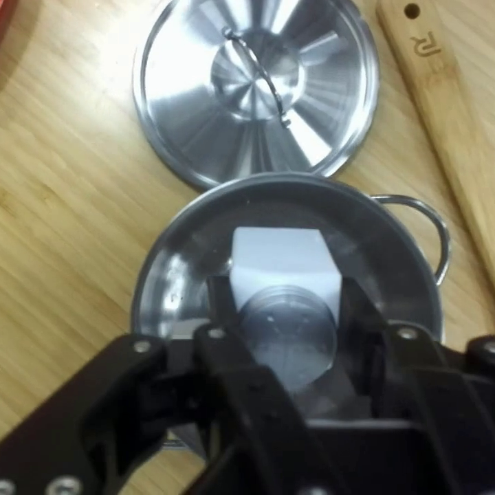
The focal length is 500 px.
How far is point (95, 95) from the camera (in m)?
0.261
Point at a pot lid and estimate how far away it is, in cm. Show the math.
Position in the image: (254, 92)
Endpoints: (132, 95), (378, 95)
Apparent size = 378 - 132 = 246 px
True size ~ 12.2 cm
Depth = focal length * true size / apparent size = 500 * 12.2 / 246 = 24.8 cm
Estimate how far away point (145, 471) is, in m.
0.255
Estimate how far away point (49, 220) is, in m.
0.260
